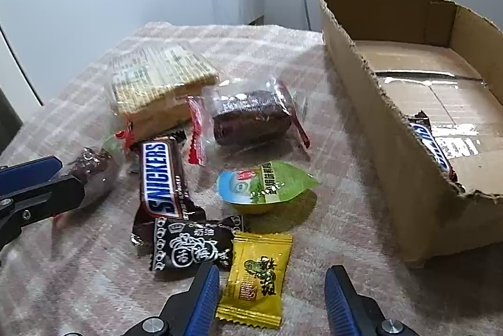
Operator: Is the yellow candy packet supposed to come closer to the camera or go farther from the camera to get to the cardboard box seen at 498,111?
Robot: Farther.
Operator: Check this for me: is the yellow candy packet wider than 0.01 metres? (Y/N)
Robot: Y.
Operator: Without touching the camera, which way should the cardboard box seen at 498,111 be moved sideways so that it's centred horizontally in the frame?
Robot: Left.
